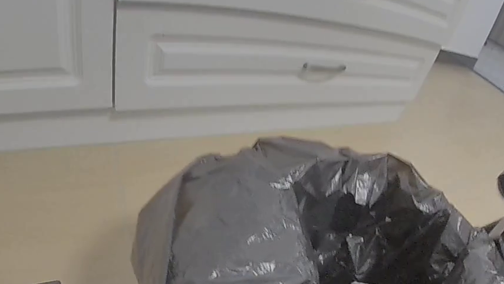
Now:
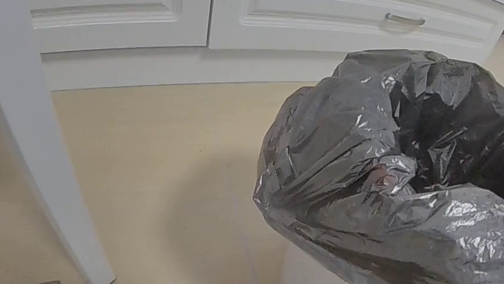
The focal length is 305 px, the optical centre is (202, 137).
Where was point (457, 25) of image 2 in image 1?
[381, 68]
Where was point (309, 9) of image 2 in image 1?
[219, 65]
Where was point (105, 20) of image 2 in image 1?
[6, 85]
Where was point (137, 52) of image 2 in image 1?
[42, 116]
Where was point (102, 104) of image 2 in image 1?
[9, 169]
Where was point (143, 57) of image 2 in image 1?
[49, 120]
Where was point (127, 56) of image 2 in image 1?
[32, 119]
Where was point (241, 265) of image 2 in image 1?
out of view
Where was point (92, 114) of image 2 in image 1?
out of view
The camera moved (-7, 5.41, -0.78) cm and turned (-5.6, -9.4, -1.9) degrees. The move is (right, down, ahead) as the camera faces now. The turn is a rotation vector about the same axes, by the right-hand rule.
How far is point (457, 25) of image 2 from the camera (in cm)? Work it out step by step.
Same point in image 1: (381, 68)
Lens distortion: too large to triangulate
Depth by eye ≈ 54.6 cm
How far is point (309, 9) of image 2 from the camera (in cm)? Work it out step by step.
Same point in image 1: (219, 65)
Lens distortion: too large to triangulate
Depth by eye ≈ 48.4 cm
